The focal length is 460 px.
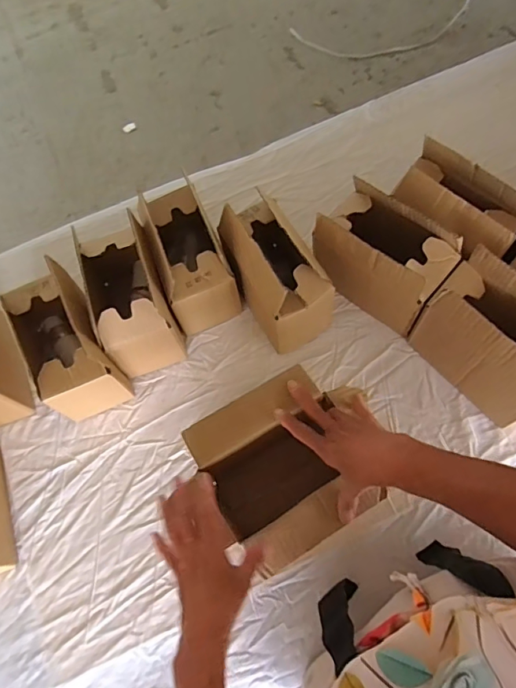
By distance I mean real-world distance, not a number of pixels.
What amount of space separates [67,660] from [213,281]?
516mm

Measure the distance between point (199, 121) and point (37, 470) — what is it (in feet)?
5.799

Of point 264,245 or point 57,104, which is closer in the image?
point 264,245

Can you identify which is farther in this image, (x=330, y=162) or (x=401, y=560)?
(x=330, y=162)

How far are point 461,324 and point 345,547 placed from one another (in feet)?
1.045

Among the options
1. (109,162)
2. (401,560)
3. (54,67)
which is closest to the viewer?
(401,560)

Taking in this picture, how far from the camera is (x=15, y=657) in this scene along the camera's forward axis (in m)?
0.586

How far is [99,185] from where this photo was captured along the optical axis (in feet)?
6.083

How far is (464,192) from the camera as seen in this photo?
68.2 centimetres

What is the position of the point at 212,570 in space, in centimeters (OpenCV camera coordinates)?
(-4.4, 21.8, 44.7)

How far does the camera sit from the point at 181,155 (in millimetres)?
1915

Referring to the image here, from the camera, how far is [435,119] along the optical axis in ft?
3.013

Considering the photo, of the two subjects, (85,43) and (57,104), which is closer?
(57,104)

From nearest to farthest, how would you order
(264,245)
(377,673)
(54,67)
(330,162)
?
1. (377,673)
2. (264,245)
3. (330,162)
4. (54,67)

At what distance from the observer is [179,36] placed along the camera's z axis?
2.235 meters

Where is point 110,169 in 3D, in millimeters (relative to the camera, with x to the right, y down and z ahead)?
(-603, -714, 1897)

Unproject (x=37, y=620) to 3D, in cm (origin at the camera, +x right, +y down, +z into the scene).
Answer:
(-28.2, 35.4, 59.4)

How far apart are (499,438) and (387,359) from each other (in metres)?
0.185

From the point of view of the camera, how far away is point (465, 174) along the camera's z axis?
0.661 m

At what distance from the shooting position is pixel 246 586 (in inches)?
17.37

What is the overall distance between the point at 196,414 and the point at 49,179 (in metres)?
1.577

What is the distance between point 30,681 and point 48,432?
1.022 ft

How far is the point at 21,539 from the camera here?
25.13 inches
